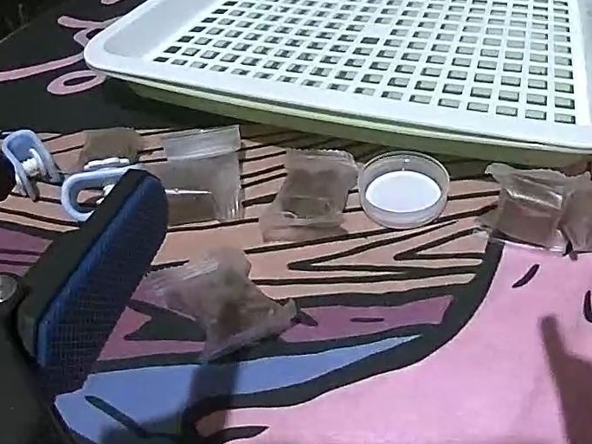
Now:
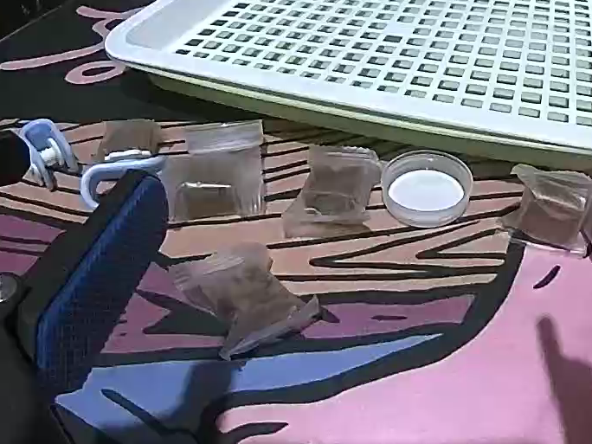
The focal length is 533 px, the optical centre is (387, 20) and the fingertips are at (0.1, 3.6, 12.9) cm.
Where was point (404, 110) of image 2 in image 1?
[381, 112]
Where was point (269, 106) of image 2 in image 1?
[247, 112]
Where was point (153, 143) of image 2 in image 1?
[132, 151]
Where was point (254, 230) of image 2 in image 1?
[232, 235]
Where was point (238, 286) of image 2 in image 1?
[215, 291]
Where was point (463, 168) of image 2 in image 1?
[439, 168]
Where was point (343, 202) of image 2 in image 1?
[319, 206]
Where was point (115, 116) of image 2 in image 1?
[95, 125]
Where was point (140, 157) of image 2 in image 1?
[119, 165]
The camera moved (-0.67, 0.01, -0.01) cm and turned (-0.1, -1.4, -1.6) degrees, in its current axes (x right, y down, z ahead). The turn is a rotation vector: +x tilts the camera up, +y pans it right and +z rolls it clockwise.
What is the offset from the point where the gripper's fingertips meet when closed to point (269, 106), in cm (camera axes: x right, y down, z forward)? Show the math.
Match in image 1: (247, 112)
Lens distortion: too large to triangulate
Depth by eye: about 27.1 cm
Right of the camera: about -6.2 cm
Down from the camera: about 4.5 cm
From the fingertips = (right, down, depth) - fingertips = (-6.2, 4.5, 27.1) - (0.1, 3.6, 12.9) = (-6.3, 0.9, 14.2) cm
Between the fingers? no
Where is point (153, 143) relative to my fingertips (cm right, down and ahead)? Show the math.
Match in image 1: (132, 151)
Lens distortion: too large to triangulate
Depth by eye: about 24.9 cm
Right of the camera: about -12.0 cm
Down from the camera: about 6.3 cm
From the fingertips = (right, down, depth) - fingertips = (-12.0, 6.3, 24.9) - (0.1, 3.6, 12.9) = (-12.1, 2.7, 12.0) cm
Between the fingers? no
